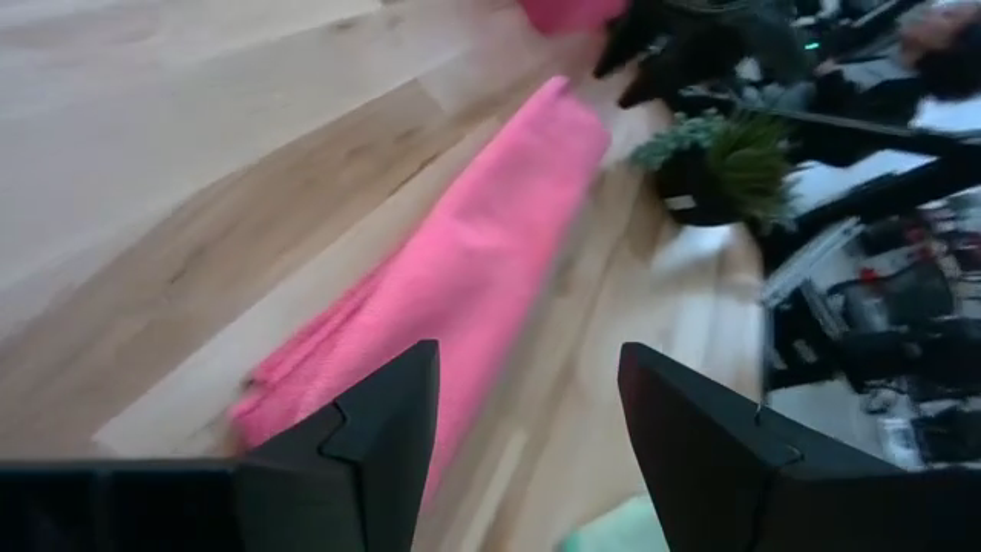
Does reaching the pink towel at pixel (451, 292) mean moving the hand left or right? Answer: left
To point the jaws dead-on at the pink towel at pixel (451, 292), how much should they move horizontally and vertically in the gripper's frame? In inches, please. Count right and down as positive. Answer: -1.2, 1.1
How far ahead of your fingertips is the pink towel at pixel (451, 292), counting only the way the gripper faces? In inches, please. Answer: 4.7
